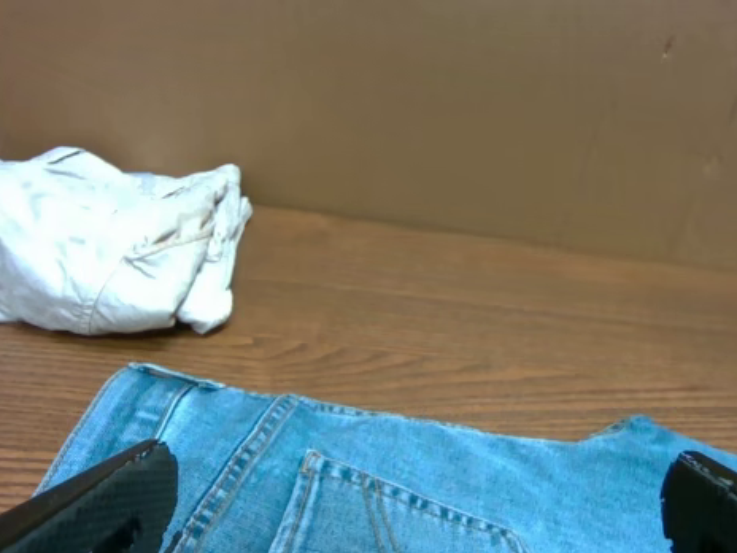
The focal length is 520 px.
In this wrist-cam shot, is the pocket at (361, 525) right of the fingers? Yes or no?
No
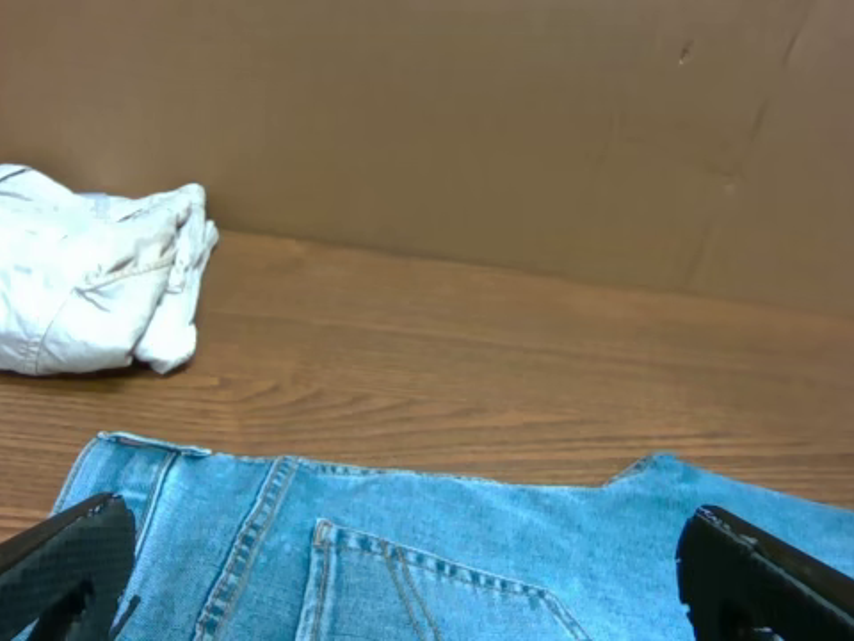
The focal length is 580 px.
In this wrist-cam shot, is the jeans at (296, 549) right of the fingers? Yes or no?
No
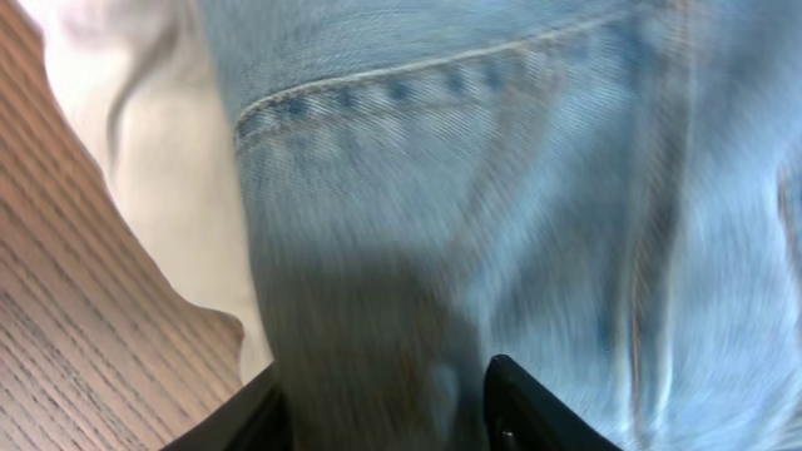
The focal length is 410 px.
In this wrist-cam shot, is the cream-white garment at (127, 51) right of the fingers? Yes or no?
No
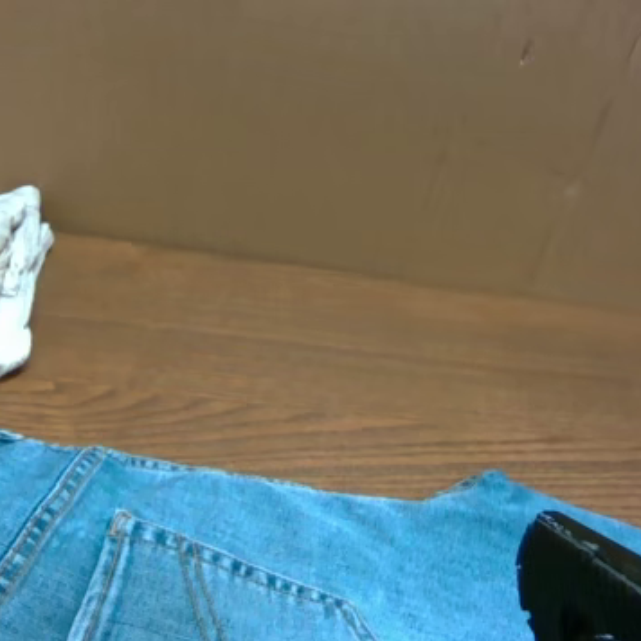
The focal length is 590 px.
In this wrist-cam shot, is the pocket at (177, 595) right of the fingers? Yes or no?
No
